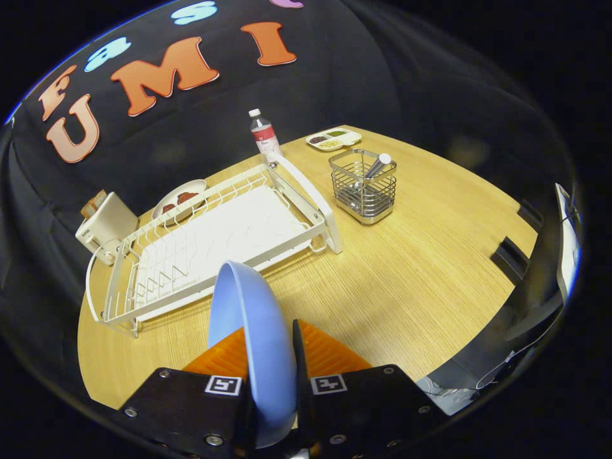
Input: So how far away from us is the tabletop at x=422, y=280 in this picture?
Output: 22.5cm.
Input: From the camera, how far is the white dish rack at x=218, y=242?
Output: 37.7cm.
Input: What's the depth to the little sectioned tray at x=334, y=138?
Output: 63.0cm.
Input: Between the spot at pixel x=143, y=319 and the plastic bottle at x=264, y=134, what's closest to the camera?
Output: The spot at pixel x=143, y=319.
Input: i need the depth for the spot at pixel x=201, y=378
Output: 5.6cm.
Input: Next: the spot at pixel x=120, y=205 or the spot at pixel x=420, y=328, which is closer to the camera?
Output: The spot at pixel x=420, y=328.
